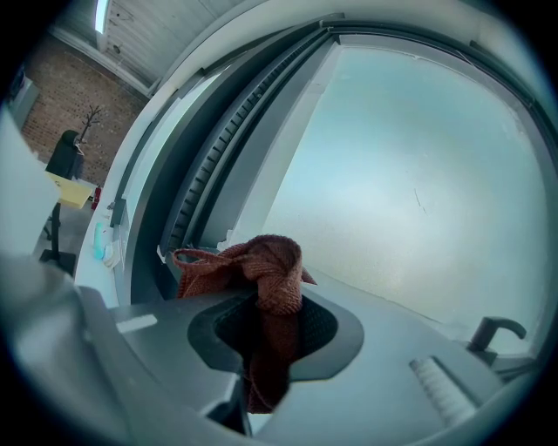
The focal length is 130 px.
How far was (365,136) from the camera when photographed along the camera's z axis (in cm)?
15.2

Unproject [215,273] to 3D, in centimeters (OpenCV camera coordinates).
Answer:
(-4.5, 3.9, 8.5)

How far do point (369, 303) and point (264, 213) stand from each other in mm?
171

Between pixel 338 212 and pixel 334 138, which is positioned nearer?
pixel 338 212

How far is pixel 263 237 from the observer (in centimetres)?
8.9

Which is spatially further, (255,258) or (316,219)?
(316,219)

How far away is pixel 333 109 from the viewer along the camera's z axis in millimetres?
182

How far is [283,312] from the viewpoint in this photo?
0.068 metres

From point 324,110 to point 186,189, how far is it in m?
0.254

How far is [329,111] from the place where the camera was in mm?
185

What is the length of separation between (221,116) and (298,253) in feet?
0.674

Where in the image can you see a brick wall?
[61, 96]

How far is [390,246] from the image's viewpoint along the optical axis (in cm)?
11.6

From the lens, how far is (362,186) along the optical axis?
14.2cm

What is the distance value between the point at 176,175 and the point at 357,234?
0.231 meters

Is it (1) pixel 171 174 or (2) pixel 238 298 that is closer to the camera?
(2) pixel 238 298

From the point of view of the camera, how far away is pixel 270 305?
0.228ft

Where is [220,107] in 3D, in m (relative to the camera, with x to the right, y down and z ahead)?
(-0.084, -0.160, 0.147)
